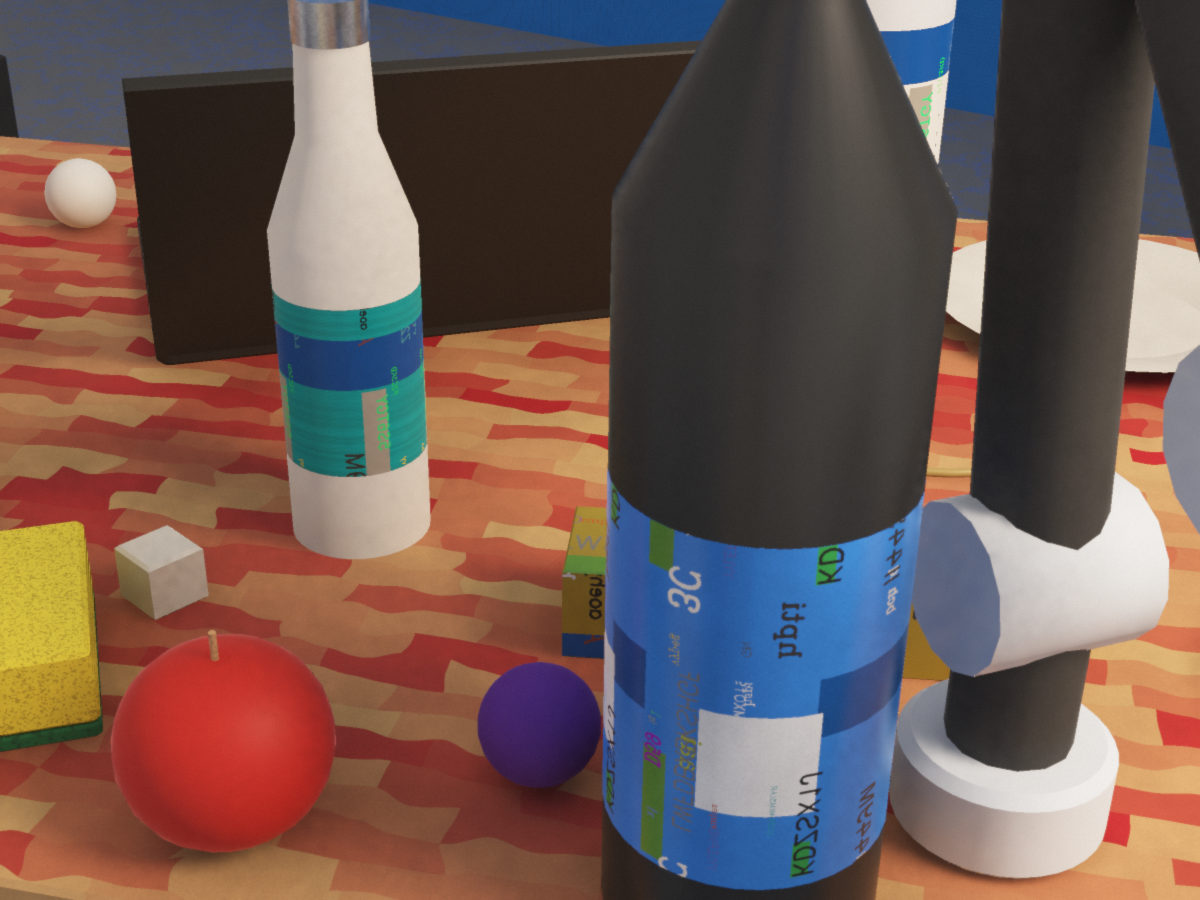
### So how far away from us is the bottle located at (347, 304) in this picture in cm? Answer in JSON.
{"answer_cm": 65.3}

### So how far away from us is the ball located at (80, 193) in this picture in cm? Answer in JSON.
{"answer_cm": 102.0}

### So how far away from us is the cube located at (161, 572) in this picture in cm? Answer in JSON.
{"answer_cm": 65.8}

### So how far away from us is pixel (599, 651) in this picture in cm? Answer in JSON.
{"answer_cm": 64.4}

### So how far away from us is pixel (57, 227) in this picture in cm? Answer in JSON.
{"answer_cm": 104.8}

